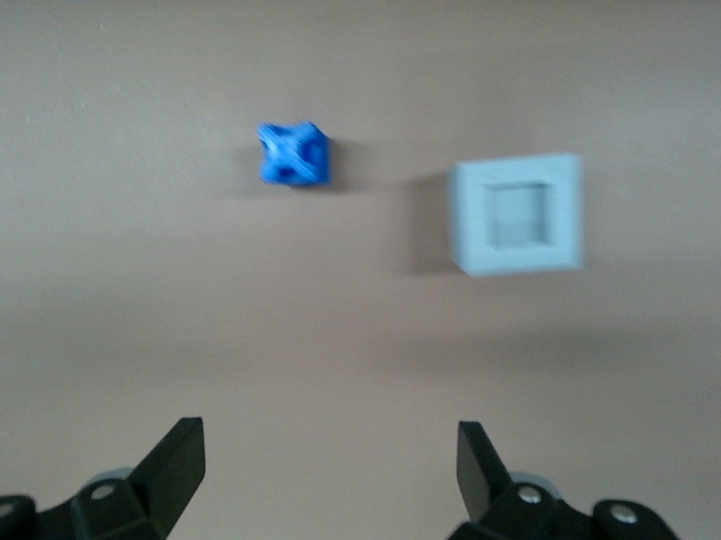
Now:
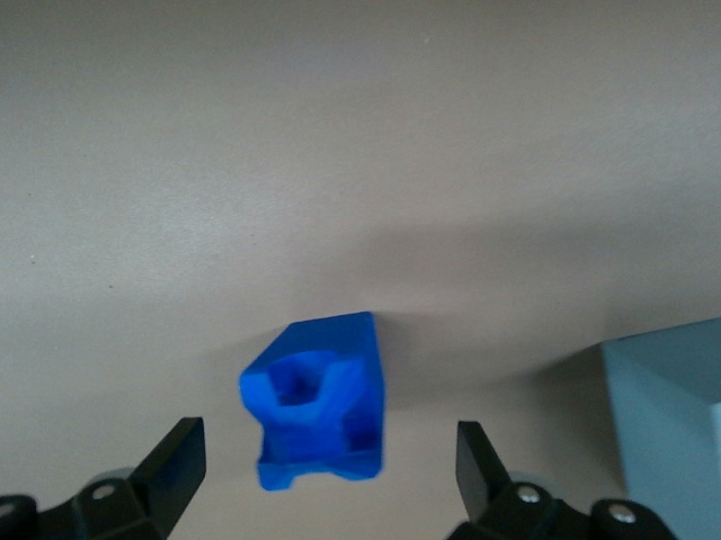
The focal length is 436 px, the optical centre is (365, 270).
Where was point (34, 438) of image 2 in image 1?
[131, 191]
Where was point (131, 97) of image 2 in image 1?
out of view
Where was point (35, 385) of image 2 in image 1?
[135, 160]
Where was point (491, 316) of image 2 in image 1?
[395, 151]
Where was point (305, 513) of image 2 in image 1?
[279, 253]
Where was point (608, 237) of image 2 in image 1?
[463, 115]
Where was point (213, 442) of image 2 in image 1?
[232, 205]
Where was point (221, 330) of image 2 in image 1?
[246, 140]
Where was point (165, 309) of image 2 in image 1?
[215, 124]
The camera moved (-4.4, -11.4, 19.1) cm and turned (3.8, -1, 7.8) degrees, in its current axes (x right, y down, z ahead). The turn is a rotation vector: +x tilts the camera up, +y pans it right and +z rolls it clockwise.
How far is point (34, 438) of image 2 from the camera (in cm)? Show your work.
Match in image 1: (131, 191)
Lens distortion: small
With the camera's turn undone = (131, 191) rotated by (-3.8, 1, -7.8) degrees = (136, 252)
Disparity in y = 252 − 438 = -186 px
Pixels from centre = 252 − 270 = -18 px
Depth = (focal length × move down − pixels from centre × move ahead) / disparity = (436 × (-11.4) − (-18) × 19.1) / (-186) = (-4970.4 − (-343.8)) / (-186) = -4626.6 / (-186) = 24.9 cm
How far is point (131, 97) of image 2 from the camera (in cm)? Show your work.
Match in image 1: out of view, so can't triangulate
Estimated depth ≈ 22.1 cm
